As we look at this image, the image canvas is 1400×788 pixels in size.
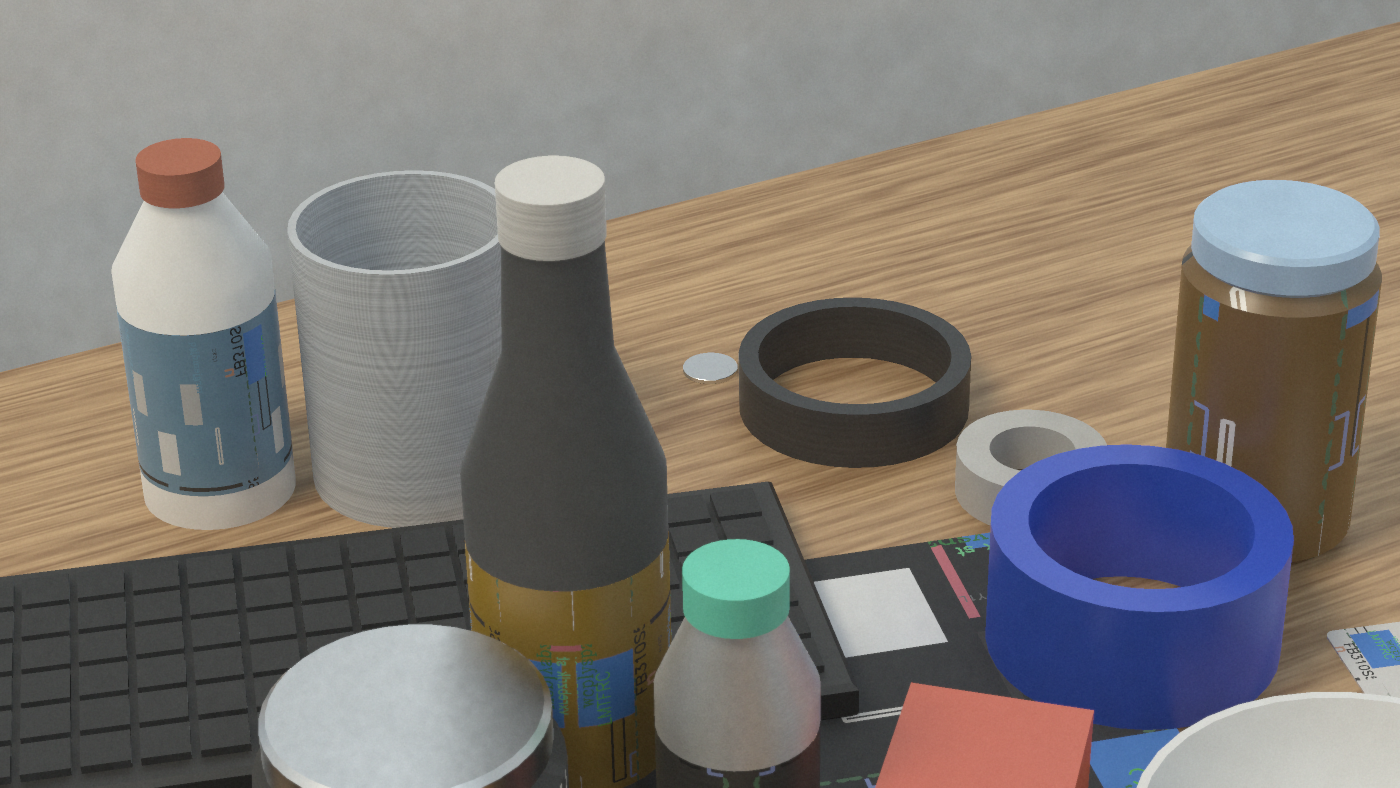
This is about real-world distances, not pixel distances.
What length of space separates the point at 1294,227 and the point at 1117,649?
0.164m

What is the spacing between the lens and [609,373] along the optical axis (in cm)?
76.6

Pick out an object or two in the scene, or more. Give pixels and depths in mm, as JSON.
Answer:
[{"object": "mug", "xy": [395, 338], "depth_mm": 973}]

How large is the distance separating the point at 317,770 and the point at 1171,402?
1.253 feet

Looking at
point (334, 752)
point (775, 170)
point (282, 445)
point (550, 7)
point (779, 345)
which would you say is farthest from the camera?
point (775, 170)

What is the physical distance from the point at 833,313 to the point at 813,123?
0.316 m

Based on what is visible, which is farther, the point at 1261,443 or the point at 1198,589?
the point at 1261,443

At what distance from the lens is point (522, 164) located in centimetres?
75.2

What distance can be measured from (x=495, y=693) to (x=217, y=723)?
16.2cm

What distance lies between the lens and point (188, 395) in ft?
3.236

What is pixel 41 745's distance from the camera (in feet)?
2.883

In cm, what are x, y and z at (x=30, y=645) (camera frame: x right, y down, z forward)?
(-22.7, 8.5, 92.5)

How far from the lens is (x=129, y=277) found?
973 mm

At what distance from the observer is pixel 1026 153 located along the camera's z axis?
4.191 ft

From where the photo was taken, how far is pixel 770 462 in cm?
105.1

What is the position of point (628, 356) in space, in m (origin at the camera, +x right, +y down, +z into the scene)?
(-0.029, -0.015, 1.122)

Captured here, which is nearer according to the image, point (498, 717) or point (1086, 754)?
point (498, 717)

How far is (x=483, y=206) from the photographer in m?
1.020
